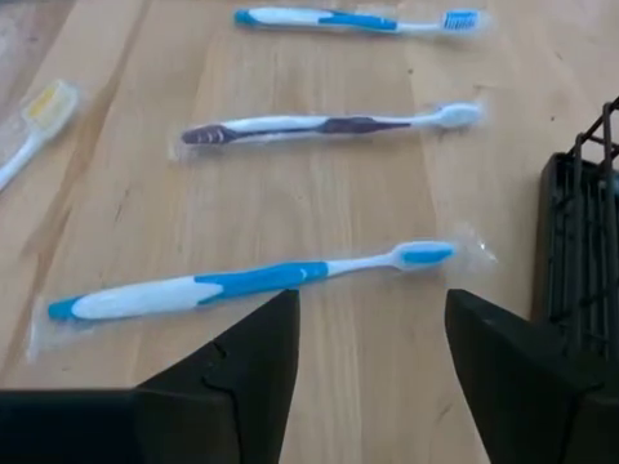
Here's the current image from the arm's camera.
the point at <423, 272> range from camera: 21 cm.
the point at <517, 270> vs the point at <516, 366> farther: The point at <517, 270>.
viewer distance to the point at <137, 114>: 25 cm.
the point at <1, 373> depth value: 17 cm.
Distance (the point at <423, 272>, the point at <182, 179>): 14 cm.
